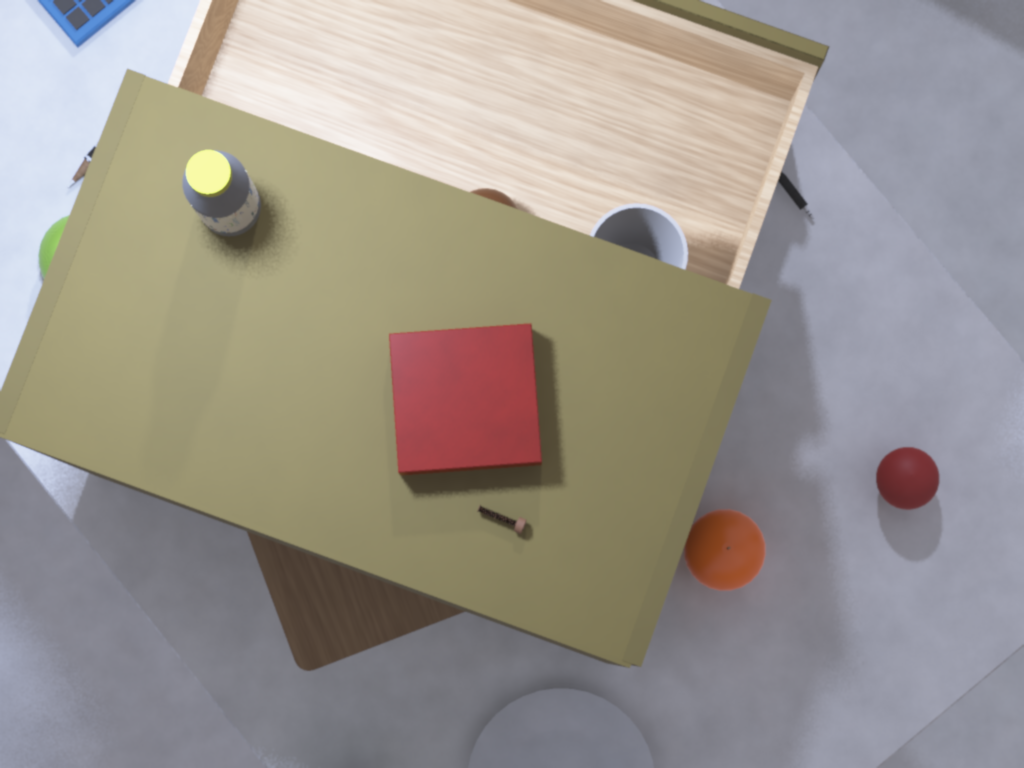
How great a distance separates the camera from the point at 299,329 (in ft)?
5.523

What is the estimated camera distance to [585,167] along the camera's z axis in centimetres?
182.9

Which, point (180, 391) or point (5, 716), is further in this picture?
point (5, 716)

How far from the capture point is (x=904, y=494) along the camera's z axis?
2.033 meters

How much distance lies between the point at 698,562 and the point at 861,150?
0.944 m

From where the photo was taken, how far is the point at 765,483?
2085 mm

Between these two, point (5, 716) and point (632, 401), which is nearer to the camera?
point (632, 401)

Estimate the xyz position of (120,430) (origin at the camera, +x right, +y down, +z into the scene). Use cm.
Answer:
(-28.7, 3.4, 167.5)

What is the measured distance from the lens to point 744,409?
6.867 feet

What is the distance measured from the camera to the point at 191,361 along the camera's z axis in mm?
1681

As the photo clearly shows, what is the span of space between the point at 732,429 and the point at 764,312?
418mm

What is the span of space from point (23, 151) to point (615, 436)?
73.7 centimetres

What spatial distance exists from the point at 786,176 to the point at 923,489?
1.038ft

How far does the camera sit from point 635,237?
1803 mm

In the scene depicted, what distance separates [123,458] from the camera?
1673 mm

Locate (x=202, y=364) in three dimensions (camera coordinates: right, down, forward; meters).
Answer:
(-0.227, -0.014, 1.680)

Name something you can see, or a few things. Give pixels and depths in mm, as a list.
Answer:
- box (465, 399): 1649 mm
- bottle (221, 192): 1581 mm
